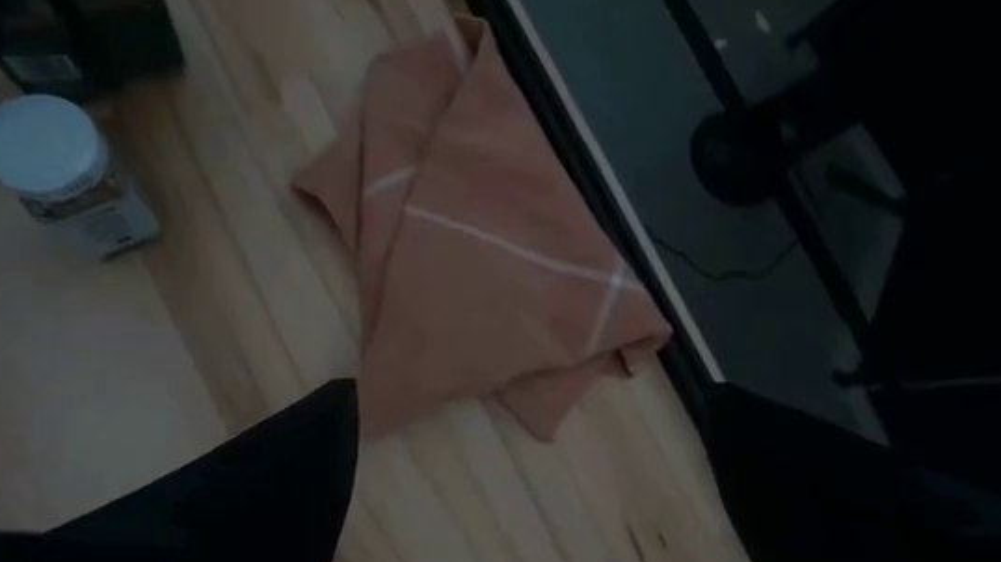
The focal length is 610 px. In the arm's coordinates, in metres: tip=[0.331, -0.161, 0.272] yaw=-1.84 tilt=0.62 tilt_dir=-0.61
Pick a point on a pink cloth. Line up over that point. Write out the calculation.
Pink cloth: pixel (479, 242)
Going straight down, the gripper lands at: (399, 423)
Offset right in the image ~ 0.049 m
Offset up in the image ~ 0.116 m
Image right, in the arm's axes = (cos(yaw), sin(yaw)) = (cos(-1.84), sin(-1.84)) = (-0.266, -0.964)
Image up, in the arm's axes = (-sin(yaw), cos(yaw)) = (0.964, -0.266)
Move = offset right * image right + offset up * image up = 0.049 * (-0.266, -0.964) + 0.116 * (0.964, -0.266) = (0.099, -0.078) m
Goal = tip + move = (0.331, -0.161) + (0.099, -0.078) = (0.430, -0.239) m
Length of the move = sqrt(0.099**2 + (-0.078)**2) = 0.126 m
Already lined up (within 0.02 m)? 0.126 >= 0.02, so no
